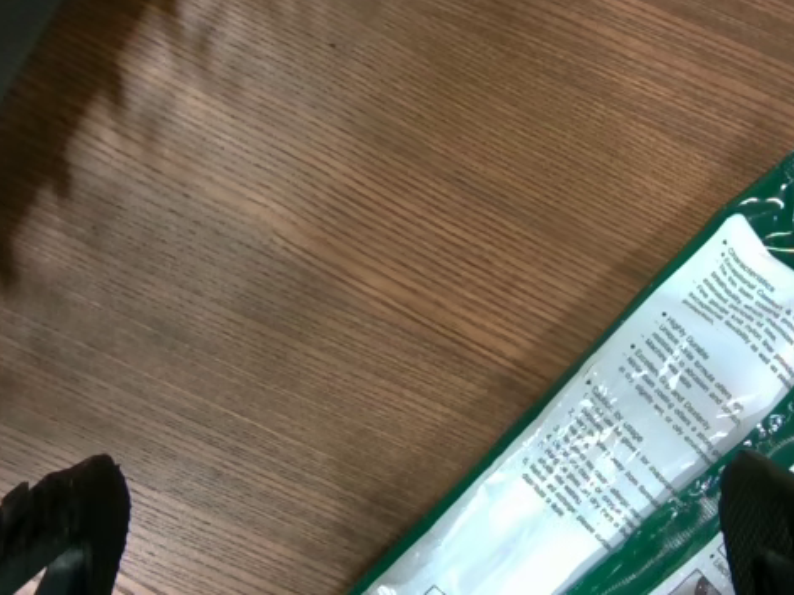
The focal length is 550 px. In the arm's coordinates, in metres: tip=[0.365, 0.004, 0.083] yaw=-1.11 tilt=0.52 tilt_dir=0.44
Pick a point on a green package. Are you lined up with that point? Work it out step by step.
Green package: at (784, 349)
Going straight down, the gripper lands at: (427, 408)
Offset right in the image ~ 0.116 m
Offset up in the image ~ 0.023 m
Image right, in the arm's axes = (cos(yaw), sin(yaw)) = (cos(-1.11), sin(-1.11)) = (0.445, -0.896)
Image up, in the arm's axes = (-sin(yaw), cos(yaw)) = (0.896, 0.445)
Move = offset right * image right + offset up * image up = 0.116 * (0.445, -0.896) + 0.023 * (0.896, 0.445) = (0.072, -0.094) m
New position = tip + move = (0.365, 0.004) + (0.072, -0.094) = (0.437, -0.090) m
Distance to move = sqrt(0.072**2 + (-0.094)**2) = 0.118 m
Lined up (within 0.02 m)? 0.118 >= 0.02, so no
